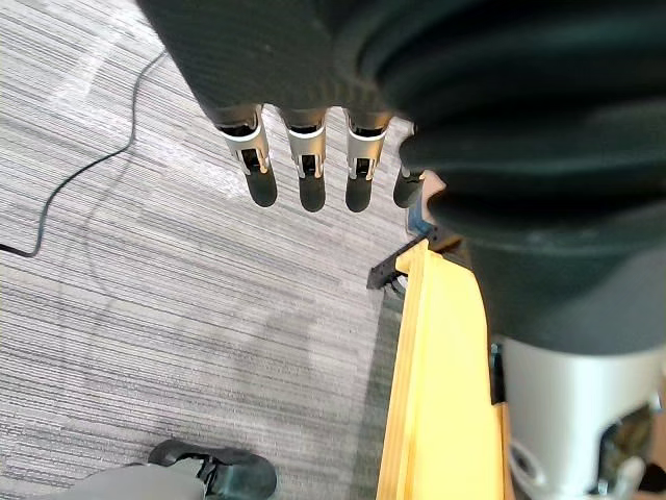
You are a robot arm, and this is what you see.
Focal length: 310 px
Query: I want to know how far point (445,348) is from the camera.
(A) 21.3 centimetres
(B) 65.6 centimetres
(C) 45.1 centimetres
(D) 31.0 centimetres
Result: C
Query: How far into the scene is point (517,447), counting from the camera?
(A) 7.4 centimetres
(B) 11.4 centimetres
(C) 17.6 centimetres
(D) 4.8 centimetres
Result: A
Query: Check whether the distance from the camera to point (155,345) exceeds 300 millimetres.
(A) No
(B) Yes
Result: B
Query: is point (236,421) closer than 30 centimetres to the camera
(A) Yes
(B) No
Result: B
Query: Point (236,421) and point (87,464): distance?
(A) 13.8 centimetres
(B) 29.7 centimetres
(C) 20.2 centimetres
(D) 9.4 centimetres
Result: C
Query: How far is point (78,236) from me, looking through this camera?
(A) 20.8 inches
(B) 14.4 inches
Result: A
